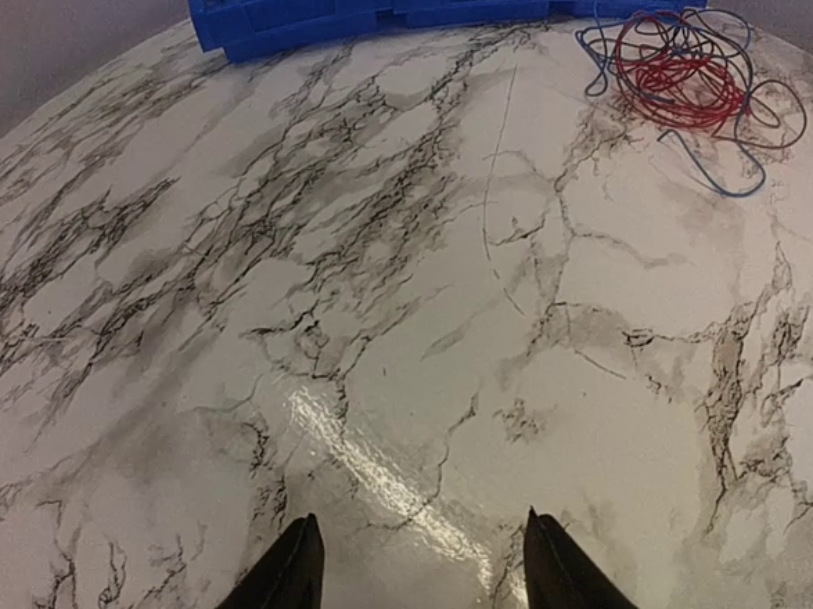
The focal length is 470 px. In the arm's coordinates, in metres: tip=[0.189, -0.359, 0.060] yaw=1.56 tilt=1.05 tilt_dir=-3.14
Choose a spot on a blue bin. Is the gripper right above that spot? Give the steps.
Blue bin: pixel (337, 4)
Spot straight below the gripper: (430, 555)
Offset right in the image ≈ -0.059 m
Offset up in the image ≈ 0.344 m
Image right, in the arm's axes = (cos(yaw), sin(yaw)) = (cos(1.56), sin(1.56)) = (0.011, 1.000)
Image up, in the arm's axes = (-sin(yaw), cos(yaw)) = (-1.000, 0.011)
Move = offset right * image right + offset up * image up = -0.059 * (0.011, 1.000) + 0.344 * (-1.000, 0.011) = (-0.345, -0.055) m
Target = tip + move = (0.189, -0.359) + (-0.345, -0.055) = (-0.156, -0.414) m
Length of the move = sqrt((-0.345)^2 + (-0.055)^2) = 0.349 m
Lined up (within 0.02 m)? 0.349 >= 0.02, so no
